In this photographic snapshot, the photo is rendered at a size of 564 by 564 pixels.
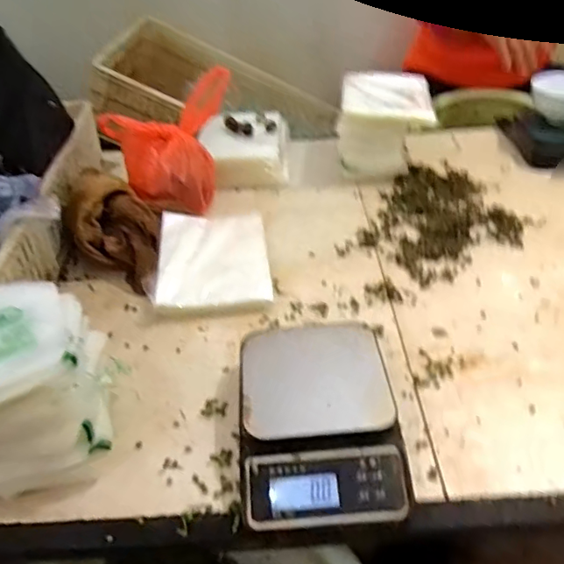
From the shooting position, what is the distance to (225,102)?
4.794 feet

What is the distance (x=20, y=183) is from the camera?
0.69 m

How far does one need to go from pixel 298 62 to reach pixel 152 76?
1.802 feet

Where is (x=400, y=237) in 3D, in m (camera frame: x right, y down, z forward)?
(0.177, -0.066, 0.831)

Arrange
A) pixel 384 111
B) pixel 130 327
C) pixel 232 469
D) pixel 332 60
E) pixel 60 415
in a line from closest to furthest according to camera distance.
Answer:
pixel 60 415, pixel 232 469, pixel 130 327, pixel 384 111, pixel 332 60

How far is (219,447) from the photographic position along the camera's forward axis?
1.839 ft

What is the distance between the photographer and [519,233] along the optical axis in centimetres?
83.4

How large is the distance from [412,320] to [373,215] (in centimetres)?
24.5

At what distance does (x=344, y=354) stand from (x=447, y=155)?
2.008 ft

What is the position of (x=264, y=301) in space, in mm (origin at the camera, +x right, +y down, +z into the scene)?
(-23, 26, 723)

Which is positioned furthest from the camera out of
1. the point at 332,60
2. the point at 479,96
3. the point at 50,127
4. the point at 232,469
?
the point at 332,60

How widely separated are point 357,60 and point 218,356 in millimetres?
1559

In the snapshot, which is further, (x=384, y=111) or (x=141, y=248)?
(x=384, y=111)

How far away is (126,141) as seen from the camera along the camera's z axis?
862mm

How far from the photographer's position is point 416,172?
96.4 centimetres

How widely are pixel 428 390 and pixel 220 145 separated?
627 mm

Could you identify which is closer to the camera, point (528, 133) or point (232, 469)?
point (232, 469)

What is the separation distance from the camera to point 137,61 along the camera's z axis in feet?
4.77

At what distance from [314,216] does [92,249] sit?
0.34 m

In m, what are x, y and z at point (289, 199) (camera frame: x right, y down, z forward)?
(0.013, -0.141, 0.952)

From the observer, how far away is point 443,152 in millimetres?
1055

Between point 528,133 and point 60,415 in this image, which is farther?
point 528,133

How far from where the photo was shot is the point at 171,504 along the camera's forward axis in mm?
516
